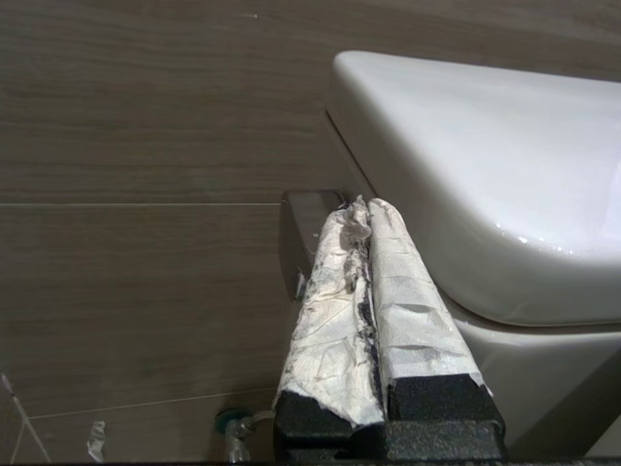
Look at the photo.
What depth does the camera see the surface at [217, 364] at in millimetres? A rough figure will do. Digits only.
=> 544
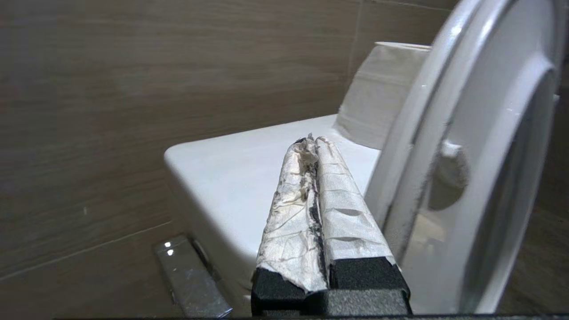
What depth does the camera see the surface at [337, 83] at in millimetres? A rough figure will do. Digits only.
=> 523
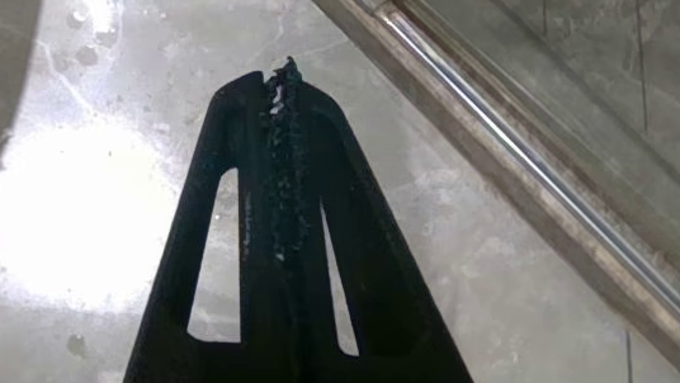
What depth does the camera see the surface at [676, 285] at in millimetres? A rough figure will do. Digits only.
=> 637
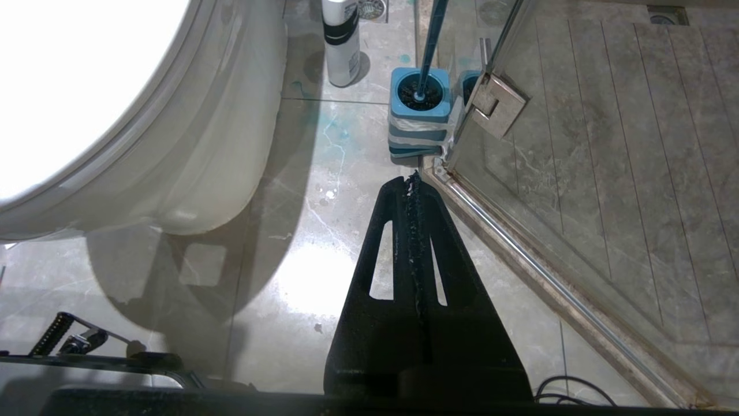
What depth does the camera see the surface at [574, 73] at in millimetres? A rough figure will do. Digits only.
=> 376
